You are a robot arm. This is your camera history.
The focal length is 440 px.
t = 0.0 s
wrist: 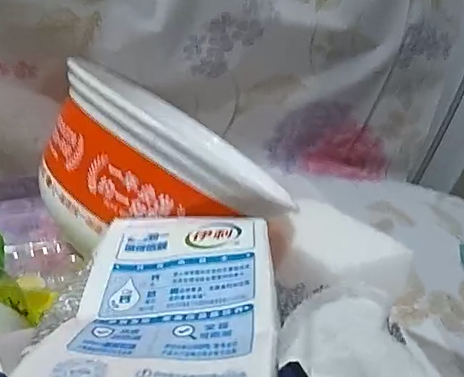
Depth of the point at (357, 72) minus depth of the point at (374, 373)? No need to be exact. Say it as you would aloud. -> two hundred three millimetres
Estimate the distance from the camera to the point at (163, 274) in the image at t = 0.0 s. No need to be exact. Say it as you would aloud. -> one hundred forty-three millimetres
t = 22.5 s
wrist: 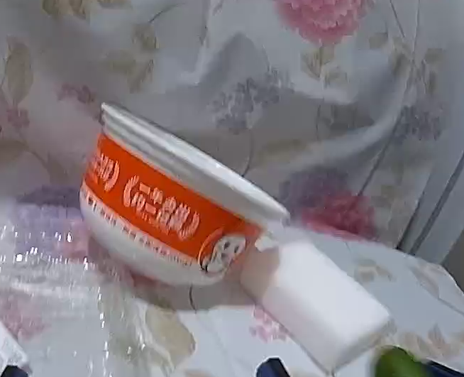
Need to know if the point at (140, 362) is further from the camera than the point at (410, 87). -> no
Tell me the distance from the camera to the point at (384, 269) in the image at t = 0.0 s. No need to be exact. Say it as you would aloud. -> two hundred forty-three millimetres
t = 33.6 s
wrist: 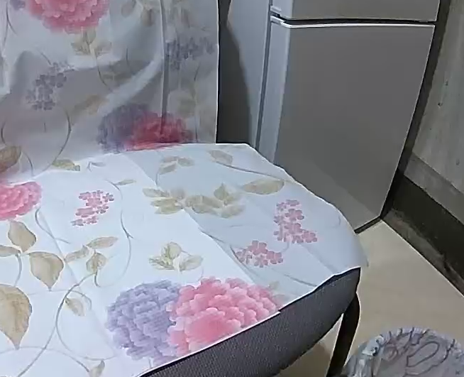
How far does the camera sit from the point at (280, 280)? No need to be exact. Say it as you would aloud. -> four hundred twelve millimetres
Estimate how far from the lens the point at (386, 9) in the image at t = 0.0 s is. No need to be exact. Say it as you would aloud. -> three hundred twenty-nine millimetres
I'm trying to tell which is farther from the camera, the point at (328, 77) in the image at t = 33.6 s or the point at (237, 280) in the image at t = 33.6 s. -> the point at (328, 77) in the image at t = 33.6 s
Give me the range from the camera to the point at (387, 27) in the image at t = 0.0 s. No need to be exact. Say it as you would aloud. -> three hundred thirty-nine millimetres
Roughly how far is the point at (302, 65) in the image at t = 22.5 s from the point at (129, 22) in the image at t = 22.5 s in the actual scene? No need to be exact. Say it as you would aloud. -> one hundred fifty-two millimetres
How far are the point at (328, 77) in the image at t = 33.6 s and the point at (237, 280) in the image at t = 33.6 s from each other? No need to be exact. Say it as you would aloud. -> four hundred ninety-eight millimetres
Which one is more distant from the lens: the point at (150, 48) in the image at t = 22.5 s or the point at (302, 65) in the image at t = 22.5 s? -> the point at (302, 65) in the image at t = 22.5 s
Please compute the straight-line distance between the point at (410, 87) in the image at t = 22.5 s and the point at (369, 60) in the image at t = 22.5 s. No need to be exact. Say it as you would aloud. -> sixty millimetres
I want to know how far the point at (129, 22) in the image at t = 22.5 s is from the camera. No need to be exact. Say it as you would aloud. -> two hundred ninety-six millimetres
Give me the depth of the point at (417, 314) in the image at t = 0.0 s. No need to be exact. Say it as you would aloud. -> two hundred eighty millimetres
